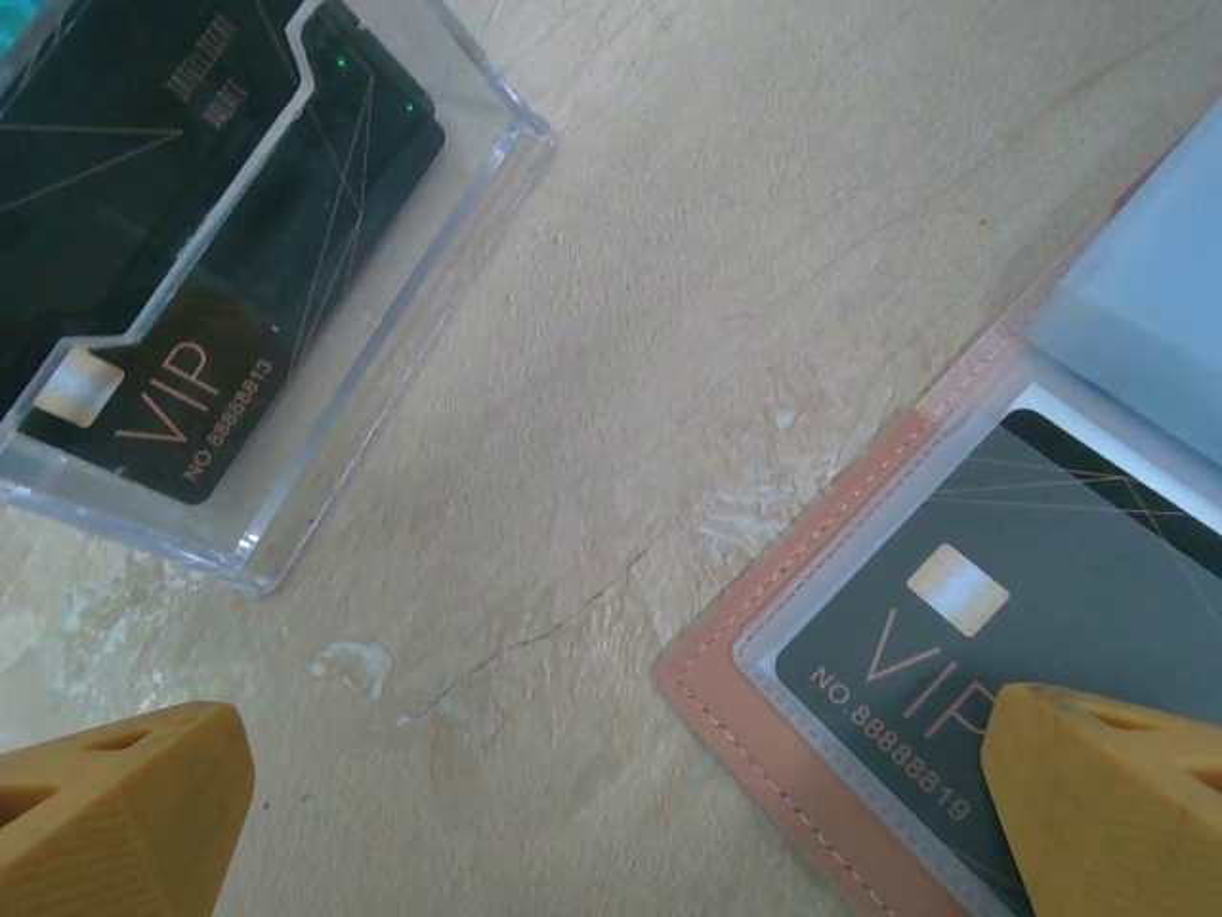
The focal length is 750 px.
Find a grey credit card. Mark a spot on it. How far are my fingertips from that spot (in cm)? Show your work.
Where the fingertips would meet: pixel (609, 725), depth: about 9.4 cm
Grey credit card: pixel (1041, 568), depth: about 10.0 cm
Ahead = object depth - fingertip depth = 10.0 - 9.4 = 0.6 cm
Right of the fingertips: about 5.9 cm
Down from the fingertips: about -1.9 cm
Straight-line distance = sqrt(ahead^2 + right^2 + down^2) = sqrt(0.6^2 + 5.9^2 + (-1.9)^2) = 6.2 cm
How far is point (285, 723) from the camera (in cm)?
12.7
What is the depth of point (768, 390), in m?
0.124
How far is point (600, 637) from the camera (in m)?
0.118
